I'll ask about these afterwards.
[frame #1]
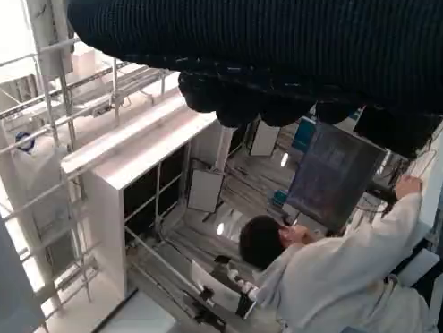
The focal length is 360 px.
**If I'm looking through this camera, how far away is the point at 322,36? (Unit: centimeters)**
6.0 cm

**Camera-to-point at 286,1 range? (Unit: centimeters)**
6.1 cm

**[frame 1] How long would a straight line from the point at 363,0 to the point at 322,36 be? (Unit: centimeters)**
0.8 cm

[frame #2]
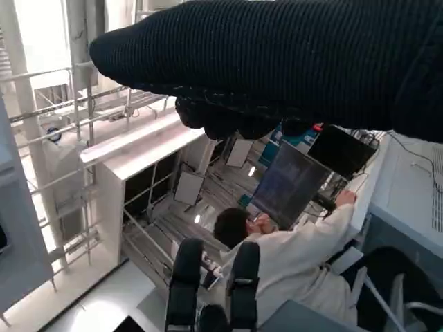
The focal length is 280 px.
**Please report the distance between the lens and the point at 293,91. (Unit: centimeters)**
6.4 cm

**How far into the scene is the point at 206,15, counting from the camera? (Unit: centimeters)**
6.8 cm

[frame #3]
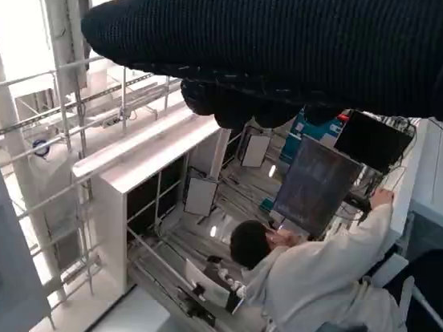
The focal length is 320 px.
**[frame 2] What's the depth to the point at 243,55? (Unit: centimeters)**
6.5 cm

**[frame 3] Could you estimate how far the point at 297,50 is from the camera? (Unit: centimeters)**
6.2 cm

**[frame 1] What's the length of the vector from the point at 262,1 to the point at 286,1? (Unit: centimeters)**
0.4 cm

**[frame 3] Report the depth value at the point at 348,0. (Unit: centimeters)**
5.6 cm

